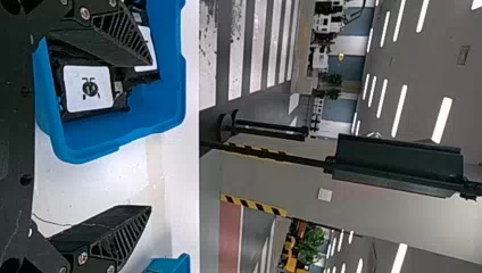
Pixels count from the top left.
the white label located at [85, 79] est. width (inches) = 2.4
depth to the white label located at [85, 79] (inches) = 12.2
